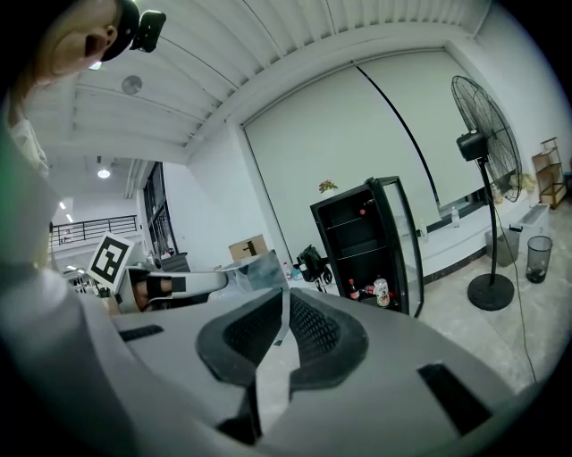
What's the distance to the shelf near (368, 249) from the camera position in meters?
0.93 meters
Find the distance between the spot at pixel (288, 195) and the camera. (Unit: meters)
1.56 meters
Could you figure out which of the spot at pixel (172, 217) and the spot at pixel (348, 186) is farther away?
the spot at pixel (172, 217)
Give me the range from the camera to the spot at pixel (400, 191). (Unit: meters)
0.74 meters
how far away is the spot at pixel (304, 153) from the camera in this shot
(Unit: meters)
1.41 meters
